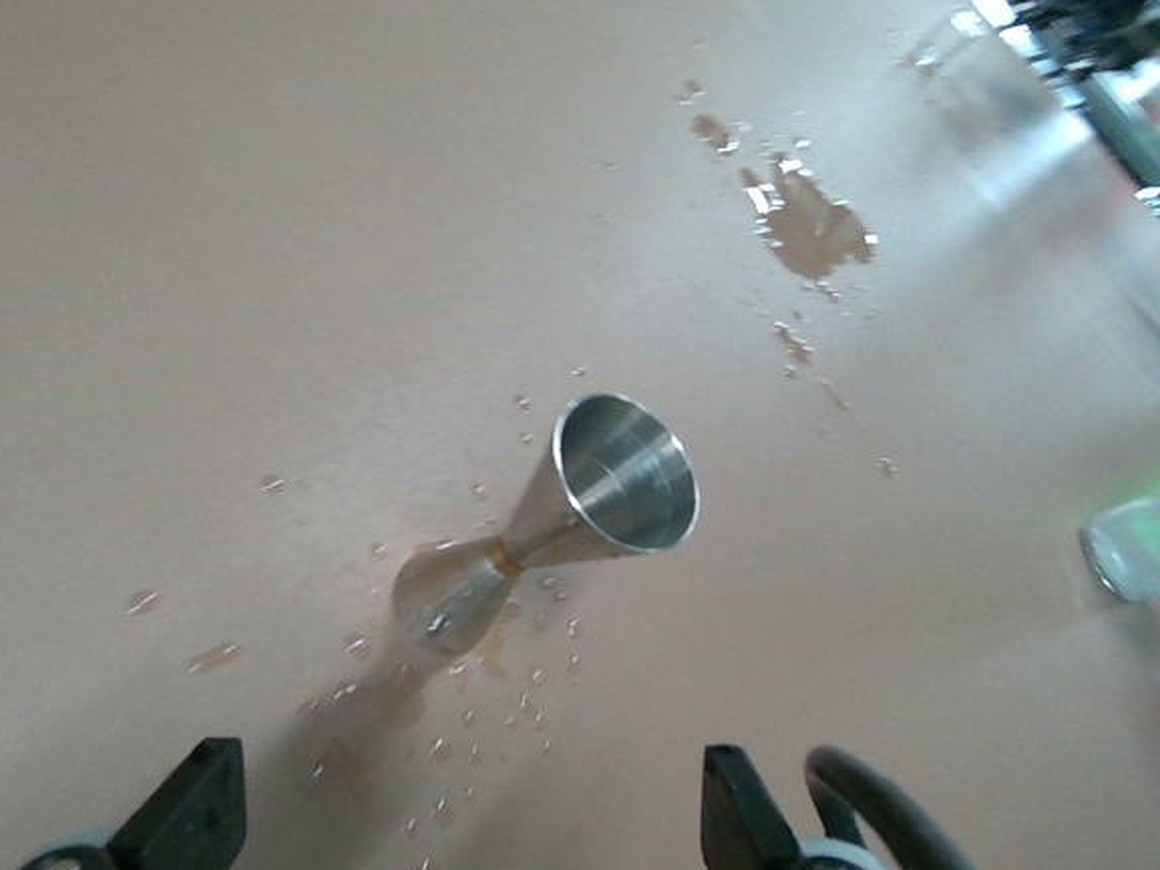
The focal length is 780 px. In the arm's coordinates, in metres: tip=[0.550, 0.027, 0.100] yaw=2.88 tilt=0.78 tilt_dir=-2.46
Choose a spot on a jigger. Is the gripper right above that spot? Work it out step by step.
Jigger: at (612, 491)
Going straight down, the gripper lands at: (328, 832)
Error right in the image ≈ 0.046 m
Error up in the image ≈ 0.085 m
Image right, in the arm's axes = (cos(yaw), sin(yaw)) = (cos(2.88), sin(2.88)) = (-0.966, 0.259)
Image up, in the arm's axes = (-sin(yaw), cos(yaw)) = (-0.259, -0.966)
Move = error right · image right + error up · image up = 0.046 · (-0.966, 0.259) + 0.085 · (-0.259, -0.966) = (-0.066, -0.070) m
Goal = tip + move = (0.550, 0.027) + (-0.066, -0.070) = (0.484, -0.043) m
Distance to move = √((-0.066)² + (-0.070)²) = 0.096 m
Lined up (within 0.02 m)? 0.096 ≥ 0.02, so no
